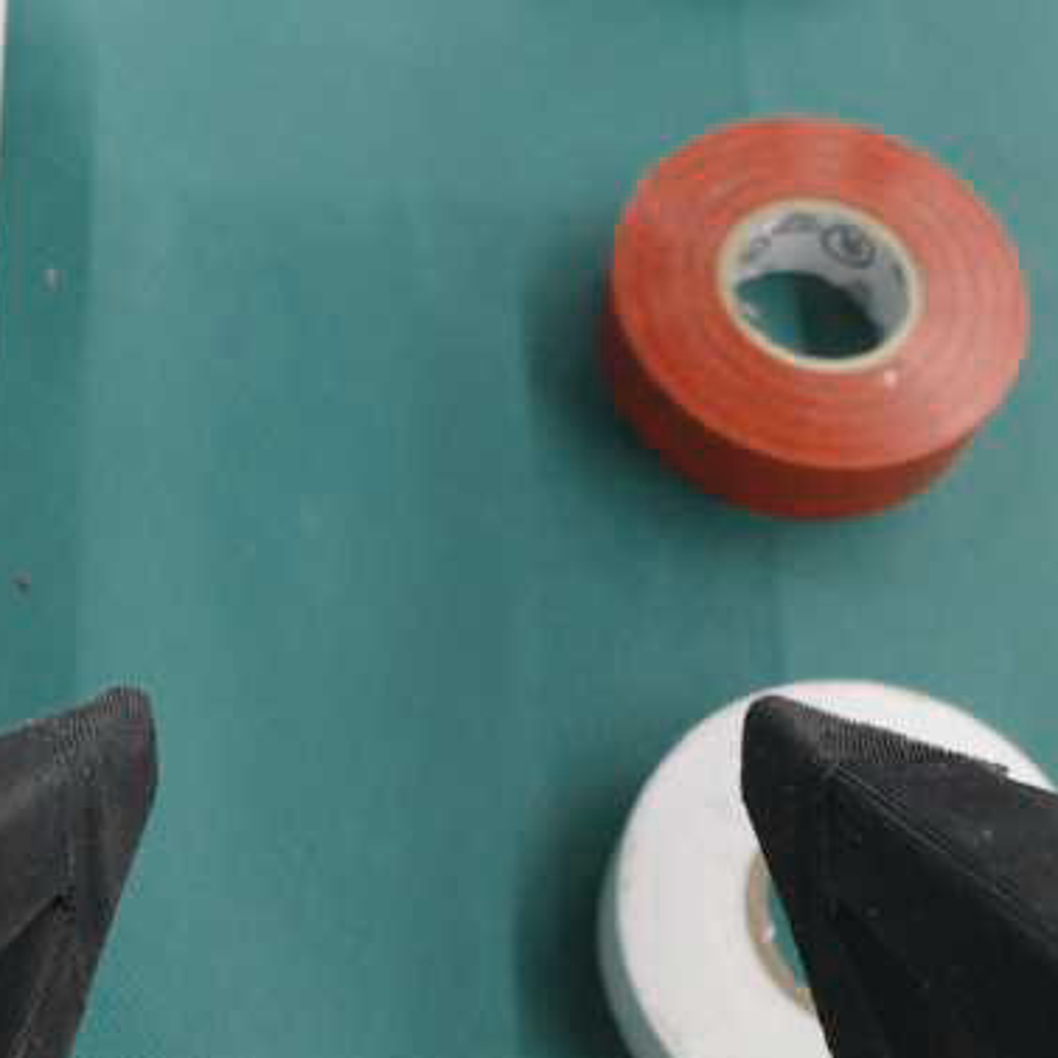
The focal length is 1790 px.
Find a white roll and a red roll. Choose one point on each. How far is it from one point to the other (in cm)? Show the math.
White roll: at (719, 1025), depth ≈ 26.0 cm
Red roll: at (801, 436), depth ≈ 30.2 cm
Difference in the image plane ≈ 9.4 cm
Depth difference = 30.2 - 26.0 = 4.2 cm
Distance = √(difference in the image plane² + depth difference²) = √(9.4² + 4.2²) = 10.3 cm
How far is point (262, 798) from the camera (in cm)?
29.0
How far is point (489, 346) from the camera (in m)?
0.329
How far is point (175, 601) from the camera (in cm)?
30.3
